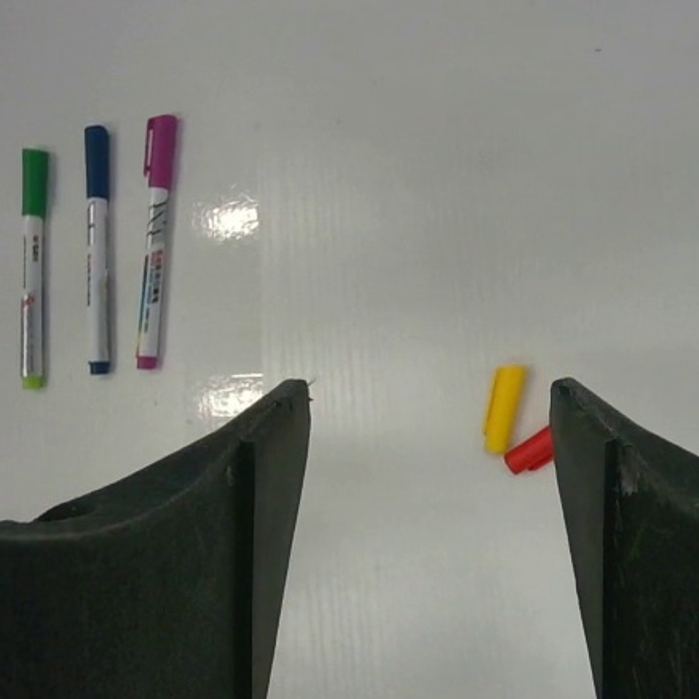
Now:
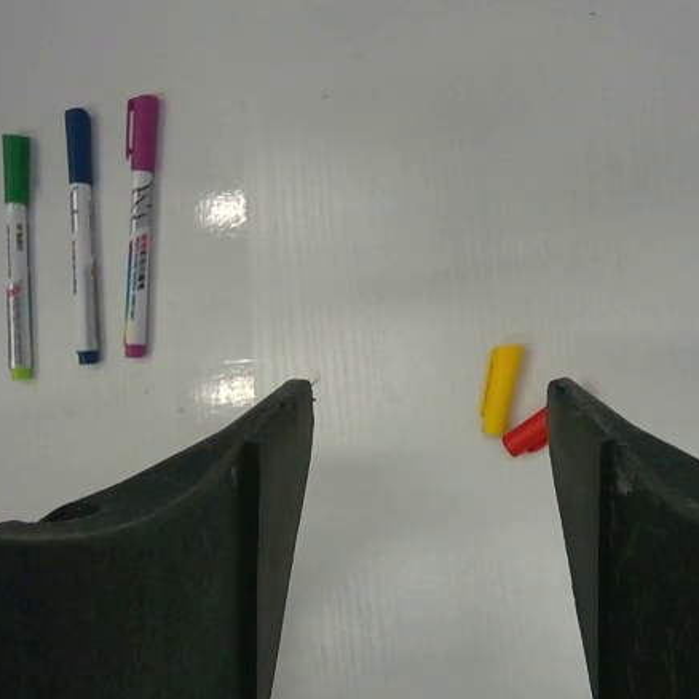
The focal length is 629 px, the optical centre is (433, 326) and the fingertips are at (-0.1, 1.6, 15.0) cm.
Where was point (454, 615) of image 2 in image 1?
[453, 627]
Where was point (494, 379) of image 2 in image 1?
[497, 398]
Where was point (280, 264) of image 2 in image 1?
[290, 279]
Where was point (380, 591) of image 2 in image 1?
[380, 603]
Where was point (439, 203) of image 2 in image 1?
[446, 222]
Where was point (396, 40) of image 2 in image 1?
[408, 64]
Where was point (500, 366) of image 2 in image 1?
[503, 385]
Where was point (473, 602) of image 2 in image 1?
[472, 615]
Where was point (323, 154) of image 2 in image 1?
[335, 173]
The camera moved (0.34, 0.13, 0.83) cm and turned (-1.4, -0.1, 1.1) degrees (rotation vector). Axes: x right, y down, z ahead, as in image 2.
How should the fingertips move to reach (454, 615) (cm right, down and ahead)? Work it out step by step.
In image 1: (453, 627)
Lens distortion: small
Without the rotation = (453, 627) rotated by (1.4, 0.1, -1.1) degrees = (459, 608)
Disparity in y = 608 − 615 = -7 px, too small to triangulate
Depth ≈ 28.9 cm
Right of the camera = (x − centre x) × depth / focal length = (454 − 433) × 28.9 / 629 = 1.0 cm
Down from the camera = (y − centre y) × depth / focal length = (615 − 326) × 28.9 / 629 = 13.3 cm
From the fingertips = (right, down, depth) − fingertips = (1.0, 13.3, 28.9) − (-0.1, 1.6, 15.0) = (1.1, 11.7, 13.9) cm
Between the fingers? no
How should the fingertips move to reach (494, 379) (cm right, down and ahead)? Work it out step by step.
In image 1: (497, 398)
Lens distortion: small
Without the rotation = (497, 398) rotated by (1.4, 0.1, -1.1) degrees = (499, 381)
Disparity in x = 499 − 494 = 5 px, too small to triangulate
Depth ≈ 28.0 cm
Right of the camera = (x − centre x) × depth / focal length = (494 − 433) × 28.0 / 629 = 2.7 cm
Down from the camera = (y − centre y) × depth / focal length = (379 − 326) × 28.0 / 629 = 2.4 cm
From the fingertips = (right, down, depth) − fingertips = (2.7, 2.4, 28.0) − (-0.1, 1.6, 15.0) = (2.8, 0.8, 13.0) cm
Between the fingers? no
